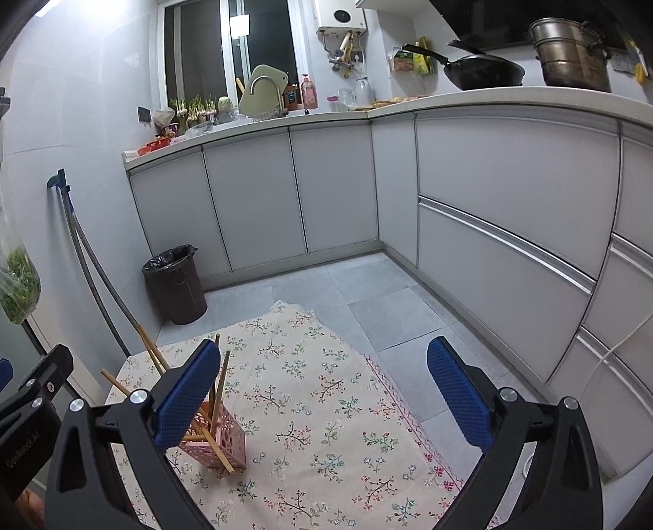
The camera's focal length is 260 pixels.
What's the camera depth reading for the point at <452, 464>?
41.7cm
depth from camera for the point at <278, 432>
33.9cm
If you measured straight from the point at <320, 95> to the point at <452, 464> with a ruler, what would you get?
194.3cm
